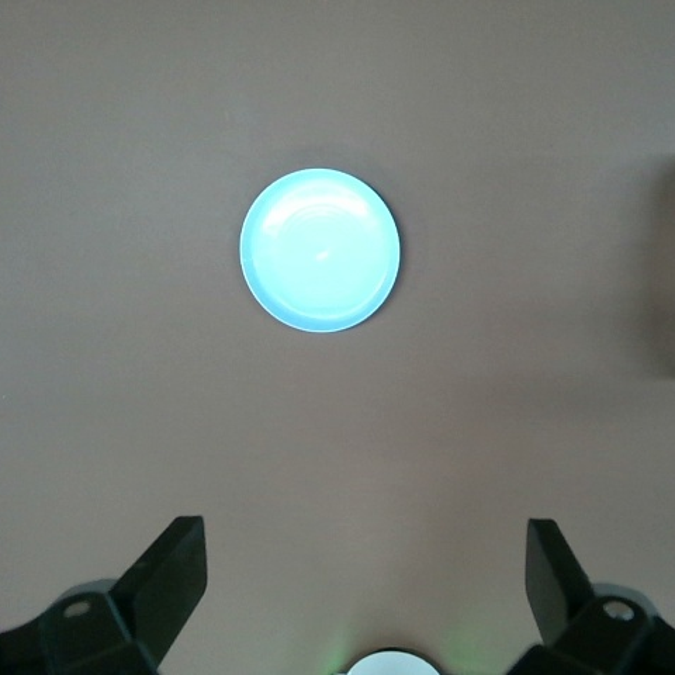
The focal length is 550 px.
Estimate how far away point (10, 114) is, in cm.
63.6
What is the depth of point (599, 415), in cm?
65.7
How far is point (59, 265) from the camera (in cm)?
66.5
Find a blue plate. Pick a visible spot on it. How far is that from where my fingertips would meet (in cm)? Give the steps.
Where the fingertips would meet: pixel (365, 549), depth ≈ 16.4 cm
Blue plate: pixel (318, 246), depth ≈ 63.5 cm
Ahead = object depth − fingertip depth = 63.5 − 16.4 = 47.1 cm
Right of the fingertips ≈ -8.4 cm
Down from the fingertips ≈ -17.5 cm
Distance = √(ahead² + right² + down²) = √(47.1² + (-8.4)² + (-17.5)²) = 50.9 cm
